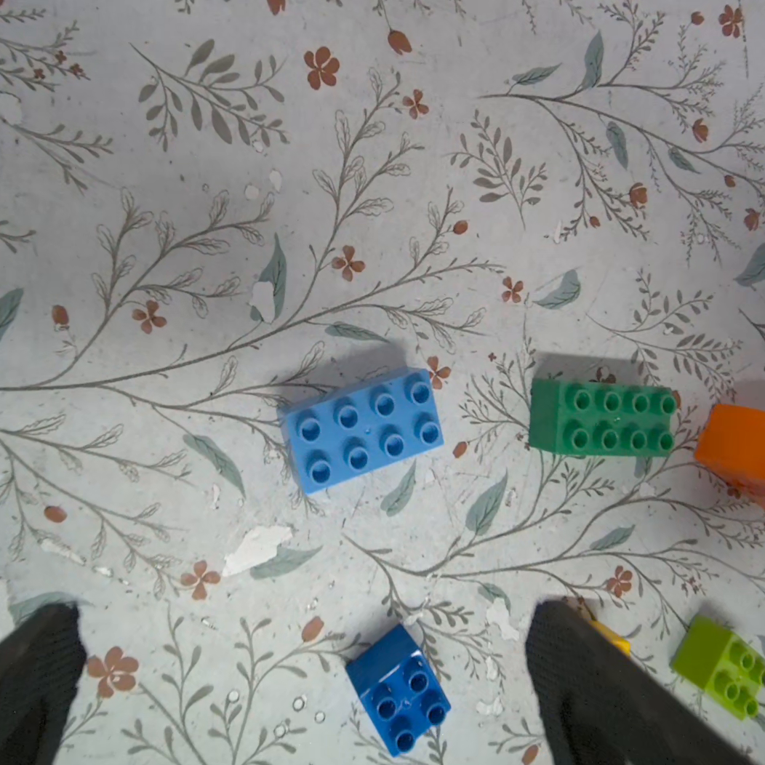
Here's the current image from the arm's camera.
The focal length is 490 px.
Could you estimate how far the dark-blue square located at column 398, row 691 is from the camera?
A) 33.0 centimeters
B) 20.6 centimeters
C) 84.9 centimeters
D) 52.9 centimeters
B
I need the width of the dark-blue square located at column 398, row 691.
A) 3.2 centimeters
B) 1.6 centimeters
A
